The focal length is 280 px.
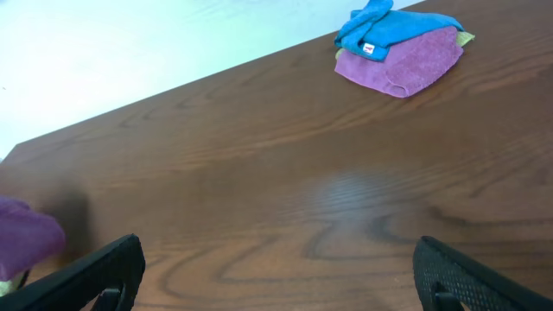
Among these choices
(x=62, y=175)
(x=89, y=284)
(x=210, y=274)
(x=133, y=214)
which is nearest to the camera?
(x=89, y=284)

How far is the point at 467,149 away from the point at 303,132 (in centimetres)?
26.1

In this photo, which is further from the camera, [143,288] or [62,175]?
[62,175]

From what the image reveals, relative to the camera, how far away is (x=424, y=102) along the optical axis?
0.475 meters

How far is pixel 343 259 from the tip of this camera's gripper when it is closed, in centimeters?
29.9

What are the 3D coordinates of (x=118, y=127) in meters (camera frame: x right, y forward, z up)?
(-0.451, 0.811, 0.078)

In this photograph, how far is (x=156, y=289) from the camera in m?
0.429

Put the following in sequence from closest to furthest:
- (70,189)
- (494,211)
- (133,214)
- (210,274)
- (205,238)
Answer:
(494,211)
(210,274)
(205,238)
(133,214)
(70,189)

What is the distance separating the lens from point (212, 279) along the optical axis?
0.408 m

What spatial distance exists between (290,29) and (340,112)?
0.327 metres

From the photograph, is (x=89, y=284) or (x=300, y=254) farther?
(x=300, y=254)

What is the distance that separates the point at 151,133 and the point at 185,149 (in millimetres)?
158

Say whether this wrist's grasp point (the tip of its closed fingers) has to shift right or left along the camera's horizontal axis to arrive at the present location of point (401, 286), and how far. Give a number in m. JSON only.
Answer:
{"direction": "right", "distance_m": 0.147}

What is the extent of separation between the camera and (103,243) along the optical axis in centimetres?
53.4

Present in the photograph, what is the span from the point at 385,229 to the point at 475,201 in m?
0.115

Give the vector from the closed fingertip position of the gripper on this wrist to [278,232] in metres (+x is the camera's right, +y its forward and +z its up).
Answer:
(0.007, 0.324, -0.083)

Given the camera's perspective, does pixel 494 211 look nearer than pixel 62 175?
Yes

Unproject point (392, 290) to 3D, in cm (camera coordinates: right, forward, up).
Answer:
(13.7, 32.0, -15.7)

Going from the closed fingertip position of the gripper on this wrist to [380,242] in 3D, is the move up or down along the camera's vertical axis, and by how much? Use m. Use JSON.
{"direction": "down", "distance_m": 0.078}

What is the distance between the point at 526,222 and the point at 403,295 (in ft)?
0.532

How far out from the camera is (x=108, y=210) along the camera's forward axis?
59.1 cm

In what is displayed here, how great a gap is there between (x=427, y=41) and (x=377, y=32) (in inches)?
3.74

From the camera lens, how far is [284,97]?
62.4 cm

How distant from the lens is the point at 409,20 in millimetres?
549

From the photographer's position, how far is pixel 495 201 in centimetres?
34.0

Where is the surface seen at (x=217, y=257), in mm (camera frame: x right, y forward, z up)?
(-87, 429, -158)

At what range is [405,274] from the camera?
0.326 meters
